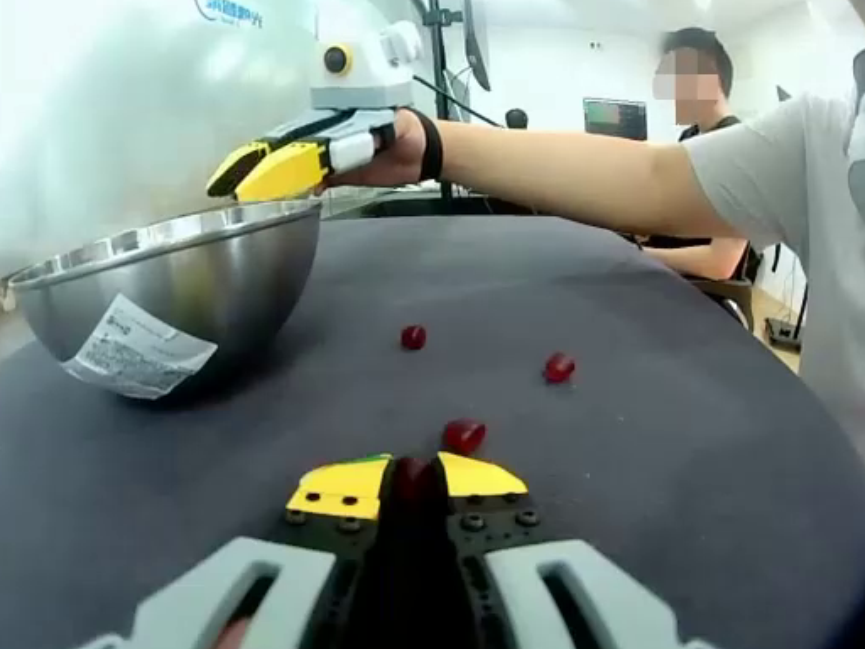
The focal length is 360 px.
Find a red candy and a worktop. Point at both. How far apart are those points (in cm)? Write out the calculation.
Red candy: pixel (463, 433), depth ≈ 13.2 cm
Worktop: pixel (664, 458), depth ≈ 10.6 cm
Offset across the image ≈ 8.3 cm
Depth offset = 13.2 - 10.6 = 2.6 cm
Distance = sqrt(offset across the image^2 + depth offset^2) = sqrt(8.3^2 + 2.6^2) = 8.7 cm
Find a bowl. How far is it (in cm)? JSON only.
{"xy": [193, 281], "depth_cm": 11.4}
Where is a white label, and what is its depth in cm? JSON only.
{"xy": [134, 350], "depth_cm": 11.0}
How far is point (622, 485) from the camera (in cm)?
10.0
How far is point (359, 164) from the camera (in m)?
0.233
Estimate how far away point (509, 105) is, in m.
3.327
